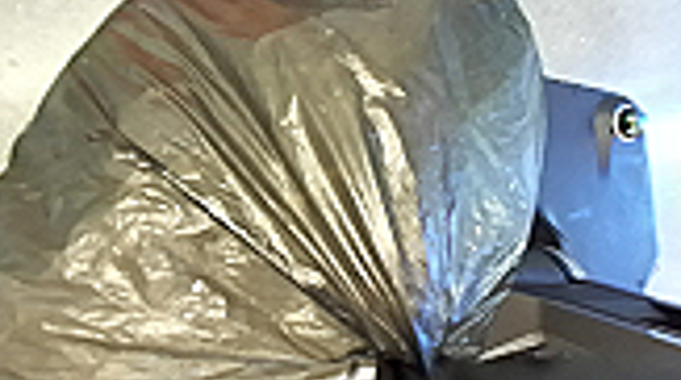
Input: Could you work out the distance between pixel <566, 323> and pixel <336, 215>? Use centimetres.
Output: approx. 22.8 centimetres
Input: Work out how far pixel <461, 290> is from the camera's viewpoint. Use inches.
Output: approx. 5.4 inches
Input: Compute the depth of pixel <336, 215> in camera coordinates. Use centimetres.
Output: approx. 12.3 centimetres
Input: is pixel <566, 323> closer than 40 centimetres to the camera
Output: yes
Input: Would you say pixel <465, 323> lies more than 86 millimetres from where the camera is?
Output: yes
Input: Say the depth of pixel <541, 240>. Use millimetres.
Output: approx. 436 millimetres
